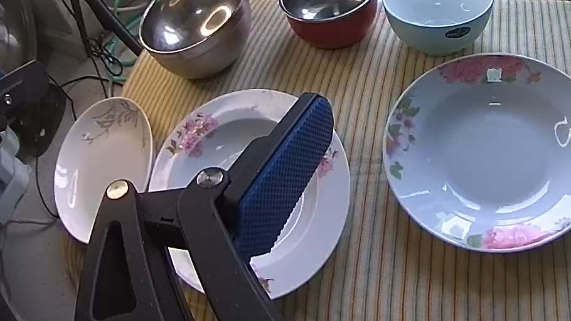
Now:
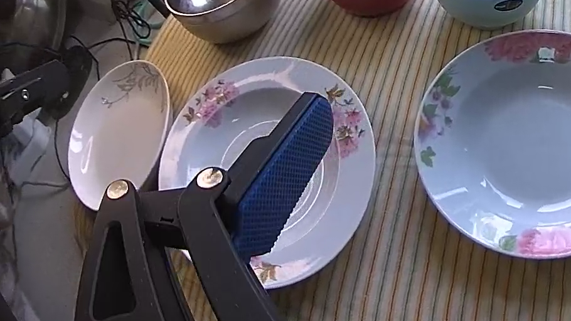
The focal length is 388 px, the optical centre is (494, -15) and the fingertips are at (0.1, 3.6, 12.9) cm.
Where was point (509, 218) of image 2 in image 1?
[472, 219]
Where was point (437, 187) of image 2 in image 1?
[406, 195]
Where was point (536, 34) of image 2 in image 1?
[484, 57]
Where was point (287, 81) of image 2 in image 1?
[263, 110]
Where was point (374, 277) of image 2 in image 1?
[358, 283]
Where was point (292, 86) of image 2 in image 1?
[268, 115]
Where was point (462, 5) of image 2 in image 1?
[416, 35]
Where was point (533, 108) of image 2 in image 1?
[485, 122]
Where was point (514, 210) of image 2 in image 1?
[476, 212]
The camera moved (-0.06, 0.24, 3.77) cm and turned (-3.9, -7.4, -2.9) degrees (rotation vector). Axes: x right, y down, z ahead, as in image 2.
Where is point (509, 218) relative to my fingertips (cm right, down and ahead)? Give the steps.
Same point in image 1: (472, 219)
Lens distortion: too large to triangulate
Depth ≈ 22.3 cm
Right of the camera ≈ 1.0 cm
Down from the camera ≈ 15.4 cm
Offset = (right, down, depth) - fingertips = (1.0, 15.4, 22.3) - (0.1, 3.6, 12.9) = (0.9, 11.8, 9.4) cm
Is that point where the fingertips would close? no
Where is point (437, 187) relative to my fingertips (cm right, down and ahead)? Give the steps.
Same point in image 1: (406, 195)
Lens distortion: too large to triangulate
Depth ≈ 22.5 cm
Right of the camera ≈ -3.7 cm
Down from the camera ≈ 13.1 cm
Offset = (right, down, depth) - fingertips = (-3.7, 13.1, 22.5) - (0.1, 3.6, 12.9) = (-3.8, 9.5, 9.6) cm
Is that point where the fingertips would close? no
